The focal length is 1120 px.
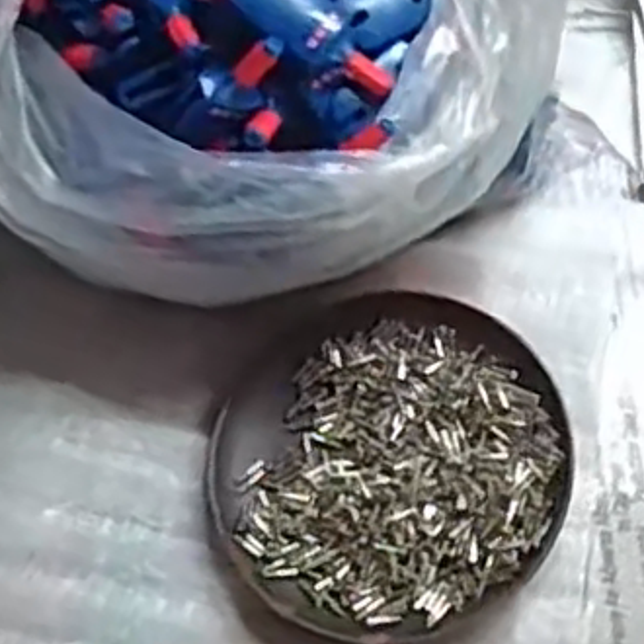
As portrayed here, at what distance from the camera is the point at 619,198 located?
1.392 ft

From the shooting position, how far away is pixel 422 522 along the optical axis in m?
0.370

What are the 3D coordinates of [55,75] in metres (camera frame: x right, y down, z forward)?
(-0.082, -0.078, 0.366)

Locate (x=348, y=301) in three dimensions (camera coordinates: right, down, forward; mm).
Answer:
(10, -8, 404)

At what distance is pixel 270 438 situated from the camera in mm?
392

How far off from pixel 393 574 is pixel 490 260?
0.401 feet

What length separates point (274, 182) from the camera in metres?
0.343

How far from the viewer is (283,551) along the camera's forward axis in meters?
0.374

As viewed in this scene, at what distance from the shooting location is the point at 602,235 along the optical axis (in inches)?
16.49

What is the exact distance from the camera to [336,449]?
0.393 metres

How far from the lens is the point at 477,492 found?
1.219 ft

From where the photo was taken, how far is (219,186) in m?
0.346

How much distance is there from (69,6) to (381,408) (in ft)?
0.554

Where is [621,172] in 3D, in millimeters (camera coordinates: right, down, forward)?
(117, -58, 427)

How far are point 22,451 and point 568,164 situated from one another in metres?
0.221
